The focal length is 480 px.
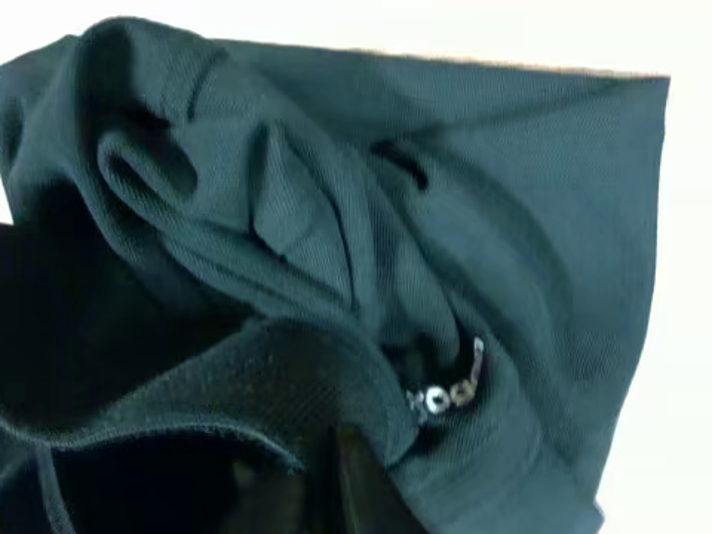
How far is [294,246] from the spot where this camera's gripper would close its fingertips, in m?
0.06

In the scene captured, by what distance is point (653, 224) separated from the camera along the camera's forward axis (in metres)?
0.16

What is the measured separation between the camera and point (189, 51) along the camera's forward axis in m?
0.13

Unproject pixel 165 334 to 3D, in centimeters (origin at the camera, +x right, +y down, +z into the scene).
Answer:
(-5.8, 2.0, 14.2)

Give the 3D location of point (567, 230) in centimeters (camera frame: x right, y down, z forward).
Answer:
(6.9, -1.2, 16.0)

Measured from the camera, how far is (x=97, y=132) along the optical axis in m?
0.12

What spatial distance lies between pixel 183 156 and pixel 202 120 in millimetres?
11

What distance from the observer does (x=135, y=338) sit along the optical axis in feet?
0.45

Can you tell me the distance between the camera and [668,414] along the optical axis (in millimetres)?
177

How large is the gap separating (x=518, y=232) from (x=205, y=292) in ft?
0.33

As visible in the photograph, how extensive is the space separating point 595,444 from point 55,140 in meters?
0.20

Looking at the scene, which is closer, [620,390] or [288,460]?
[288,460]

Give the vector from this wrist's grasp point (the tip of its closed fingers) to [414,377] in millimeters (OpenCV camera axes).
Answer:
(24, 1, 60)

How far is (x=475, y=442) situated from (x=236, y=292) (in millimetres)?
90

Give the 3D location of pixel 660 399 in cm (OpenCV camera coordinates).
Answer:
(10.8, 4.7, 17.6)

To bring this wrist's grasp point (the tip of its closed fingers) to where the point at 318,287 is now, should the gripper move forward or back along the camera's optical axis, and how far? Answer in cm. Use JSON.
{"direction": "forward", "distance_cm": 4.8}

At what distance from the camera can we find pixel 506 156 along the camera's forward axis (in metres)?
0.15

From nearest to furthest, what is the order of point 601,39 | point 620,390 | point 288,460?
point 288,460, point 601,39, point 620,390

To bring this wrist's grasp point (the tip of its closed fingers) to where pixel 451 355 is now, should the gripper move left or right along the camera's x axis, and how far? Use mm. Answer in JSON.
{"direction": "right", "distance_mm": 35}

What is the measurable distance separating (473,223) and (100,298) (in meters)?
0.12

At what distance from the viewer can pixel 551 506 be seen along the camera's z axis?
179mm

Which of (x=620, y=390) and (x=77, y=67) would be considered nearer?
(x=77, y=67)

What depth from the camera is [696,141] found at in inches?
6.02

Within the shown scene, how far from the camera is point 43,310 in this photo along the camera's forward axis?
125 millimetres

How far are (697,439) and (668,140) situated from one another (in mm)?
106

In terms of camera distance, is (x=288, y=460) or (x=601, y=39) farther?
(x=601, y=39)

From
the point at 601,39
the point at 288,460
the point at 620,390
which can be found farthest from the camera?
the point at 620,390
